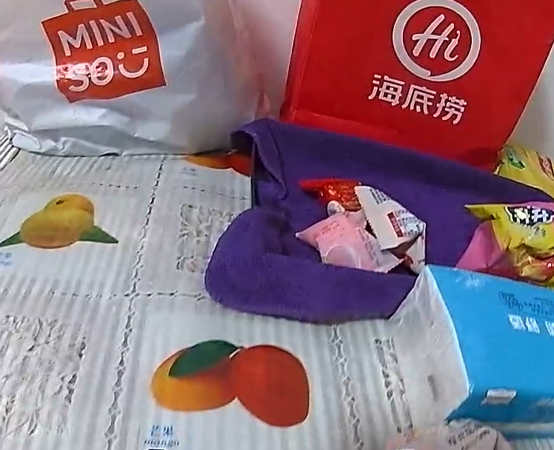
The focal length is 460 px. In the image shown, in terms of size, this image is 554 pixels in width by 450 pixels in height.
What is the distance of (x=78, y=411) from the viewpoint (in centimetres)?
19.2

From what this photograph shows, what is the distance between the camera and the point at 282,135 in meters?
0.419

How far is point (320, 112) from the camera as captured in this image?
429 mm

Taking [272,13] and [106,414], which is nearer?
[106,414]

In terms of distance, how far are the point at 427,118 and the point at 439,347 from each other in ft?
0.912

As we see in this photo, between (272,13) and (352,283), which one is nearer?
(352,283)

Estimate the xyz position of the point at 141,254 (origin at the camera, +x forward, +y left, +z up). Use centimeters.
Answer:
(29.3, 9.0, -1.7)

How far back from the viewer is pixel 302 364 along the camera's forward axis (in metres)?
0.243

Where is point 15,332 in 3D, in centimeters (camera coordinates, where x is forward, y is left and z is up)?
(22.3, 14.9, -5.3)

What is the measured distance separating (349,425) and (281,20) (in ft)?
1.397

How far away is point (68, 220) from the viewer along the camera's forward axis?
12.27 inches

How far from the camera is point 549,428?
0.213 m

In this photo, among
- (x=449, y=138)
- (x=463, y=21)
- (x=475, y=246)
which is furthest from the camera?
(x=449, y=138)

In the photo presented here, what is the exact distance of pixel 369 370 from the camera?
0.248 meters

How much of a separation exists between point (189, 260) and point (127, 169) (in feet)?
0.436

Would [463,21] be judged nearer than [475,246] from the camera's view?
No

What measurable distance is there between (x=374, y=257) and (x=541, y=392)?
0.453 feet

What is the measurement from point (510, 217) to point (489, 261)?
0.123 feet

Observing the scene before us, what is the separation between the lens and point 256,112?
0.440 m

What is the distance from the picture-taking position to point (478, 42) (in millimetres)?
377

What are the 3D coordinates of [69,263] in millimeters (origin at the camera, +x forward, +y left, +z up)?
(276, 135, -19)

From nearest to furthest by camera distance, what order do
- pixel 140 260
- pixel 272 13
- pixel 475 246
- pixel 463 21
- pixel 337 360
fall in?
pixel 337 360, pixel 140 260, pixel 475 246, pixel 463 21, pixel 272 13

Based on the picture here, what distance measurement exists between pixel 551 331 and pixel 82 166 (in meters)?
0.375
